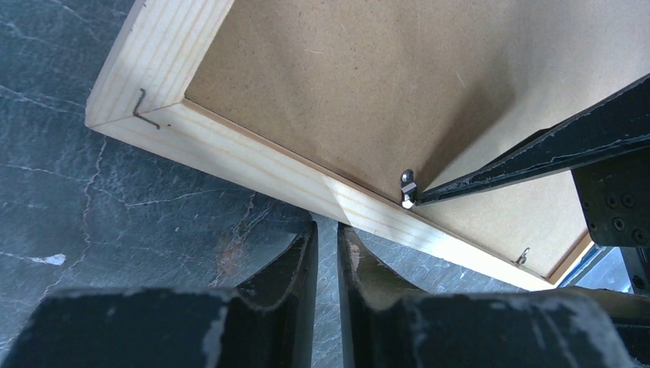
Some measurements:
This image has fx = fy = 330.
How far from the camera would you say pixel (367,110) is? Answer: Around 0.121 metres
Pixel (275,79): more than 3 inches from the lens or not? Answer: Yes
